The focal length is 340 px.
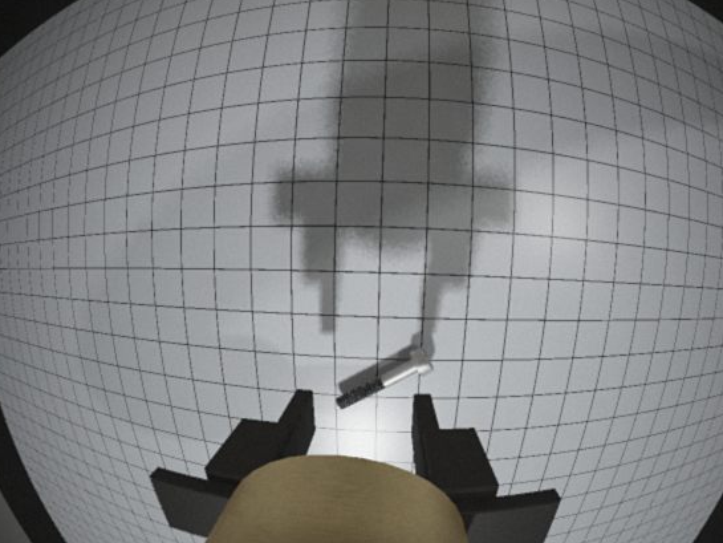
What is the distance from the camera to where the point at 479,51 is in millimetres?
161

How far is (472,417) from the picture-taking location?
184 millimetres

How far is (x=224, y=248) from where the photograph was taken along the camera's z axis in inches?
7.30

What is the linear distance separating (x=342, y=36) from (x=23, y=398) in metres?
0.459

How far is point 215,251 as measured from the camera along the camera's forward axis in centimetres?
18.6

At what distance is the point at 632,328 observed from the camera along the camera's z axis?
0.169 meters

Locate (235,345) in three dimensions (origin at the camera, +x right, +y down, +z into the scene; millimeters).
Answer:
(-76, 43, 191)

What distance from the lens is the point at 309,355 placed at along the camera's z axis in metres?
0.188

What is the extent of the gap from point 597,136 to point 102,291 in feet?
1.124

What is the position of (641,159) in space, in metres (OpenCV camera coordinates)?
(0.176, -0.075, 0.157)

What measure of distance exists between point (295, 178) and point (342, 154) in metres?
0.029

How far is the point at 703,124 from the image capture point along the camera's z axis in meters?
0.146

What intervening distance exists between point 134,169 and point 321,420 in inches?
7.96

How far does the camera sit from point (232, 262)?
0.186 metres
